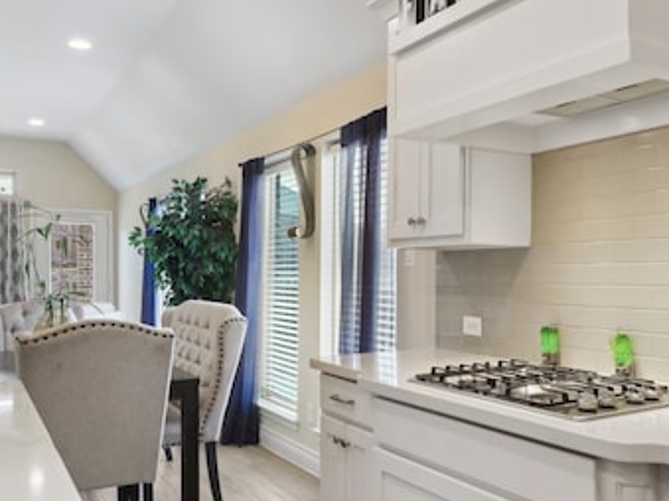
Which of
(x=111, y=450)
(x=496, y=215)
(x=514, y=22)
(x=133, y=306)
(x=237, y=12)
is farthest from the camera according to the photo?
(x=133, y=306)

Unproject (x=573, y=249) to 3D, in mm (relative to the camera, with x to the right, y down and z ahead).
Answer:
(914, -4, 2571)

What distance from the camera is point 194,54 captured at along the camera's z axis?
5.53 meters

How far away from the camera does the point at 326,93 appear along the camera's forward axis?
459 centimetres

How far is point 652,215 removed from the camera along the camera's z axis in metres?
2.23

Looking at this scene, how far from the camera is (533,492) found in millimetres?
1704

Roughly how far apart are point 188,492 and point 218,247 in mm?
2774

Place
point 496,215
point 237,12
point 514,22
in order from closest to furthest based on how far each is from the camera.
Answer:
1. point 514,22
2. point 496,215
3. point 237,12

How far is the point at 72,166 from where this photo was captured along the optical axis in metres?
10.4

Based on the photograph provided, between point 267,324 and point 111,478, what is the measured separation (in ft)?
8.22

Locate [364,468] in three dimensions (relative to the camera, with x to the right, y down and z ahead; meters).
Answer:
(0.12, 0.83, 2.60)

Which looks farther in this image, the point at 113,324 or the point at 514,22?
the point at 113,324

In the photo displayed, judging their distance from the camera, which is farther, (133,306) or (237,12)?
(133,306)

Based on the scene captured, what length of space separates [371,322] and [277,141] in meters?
2.04

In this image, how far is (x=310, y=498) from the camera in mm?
4090

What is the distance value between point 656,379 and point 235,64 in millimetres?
3882

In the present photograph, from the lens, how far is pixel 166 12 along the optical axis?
5.23 m

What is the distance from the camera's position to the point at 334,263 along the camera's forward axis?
15.2ft

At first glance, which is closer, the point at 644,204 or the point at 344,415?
the point at 644,204

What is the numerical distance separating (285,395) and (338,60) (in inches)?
98.8

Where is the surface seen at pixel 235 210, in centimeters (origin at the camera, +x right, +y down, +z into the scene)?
(-83, -34, 616)

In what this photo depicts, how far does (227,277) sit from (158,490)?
84.2 inches

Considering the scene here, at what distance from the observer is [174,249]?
620 cm
